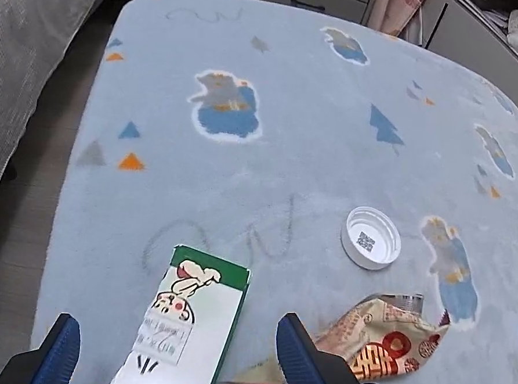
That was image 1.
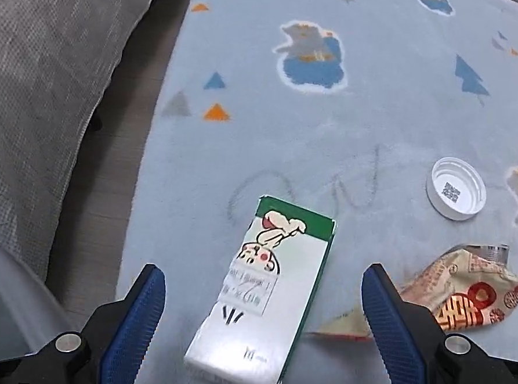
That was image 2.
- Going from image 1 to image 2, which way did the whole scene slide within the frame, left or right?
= right
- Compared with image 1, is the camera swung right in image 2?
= no
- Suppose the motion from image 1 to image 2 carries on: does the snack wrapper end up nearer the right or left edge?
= right
